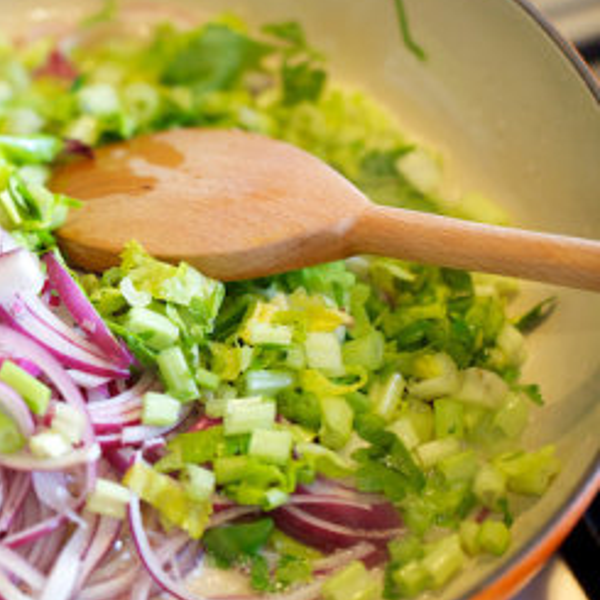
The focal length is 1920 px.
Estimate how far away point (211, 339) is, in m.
0.60
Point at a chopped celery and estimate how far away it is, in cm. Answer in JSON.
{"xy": [238, 540], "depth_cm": 56.0}
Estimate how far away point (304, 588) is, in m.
0.56
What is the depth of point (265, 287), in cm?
62.3
